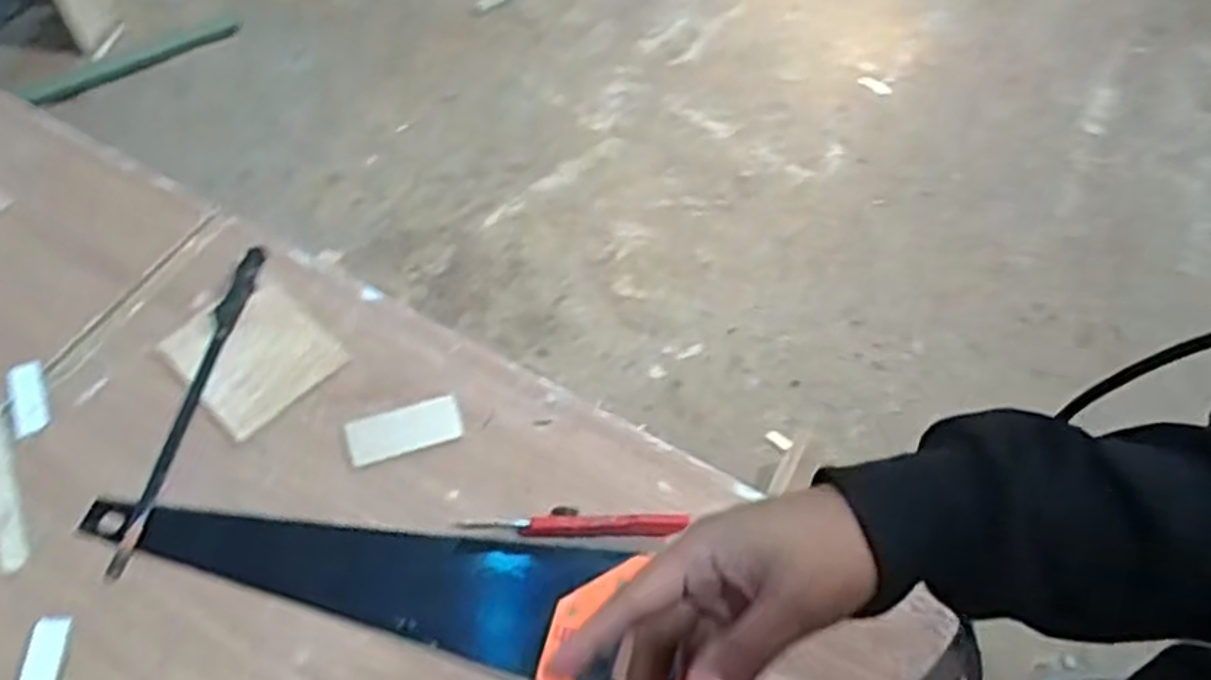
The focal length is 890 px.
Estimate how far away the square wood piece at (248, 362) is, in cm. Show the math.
Endpoints: (201, 403), (314, 318)
Physical span ≈ 12.7 cm
Span in the image = √((314 - 201)² + (403 - 318)²) = 141 px
Depth = focal length · physical span / span in the image = 890 · 12.7 / 141 = 80.2 cm
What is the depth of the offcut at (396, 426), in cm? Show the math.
Endpoints: (346, 447), (461, 414)
Physical span ≈ 10.2 cm
Span in the image = √((461 - 346)² + (447 - 414)²) = 120 px
Depth = focal length · physical span / span in the image = 890 · 10.2 / 120 = 75.7 cm
